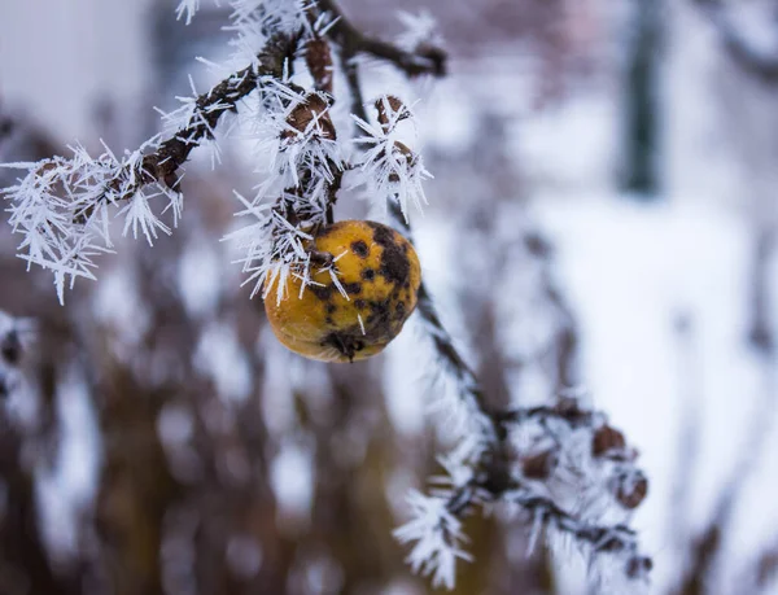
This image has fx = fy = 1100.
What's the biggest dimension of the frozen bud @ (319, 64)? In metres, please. 0.015 metres
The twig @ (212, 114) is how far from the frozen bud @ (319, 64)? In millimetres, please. 51 millimetres
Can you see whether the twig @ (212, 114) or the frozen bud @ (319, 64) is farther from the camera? the frozen bud
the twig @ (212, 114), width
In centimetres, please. 0.7 centimetres
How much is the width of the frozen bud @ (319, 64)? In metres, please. 0.006 metres
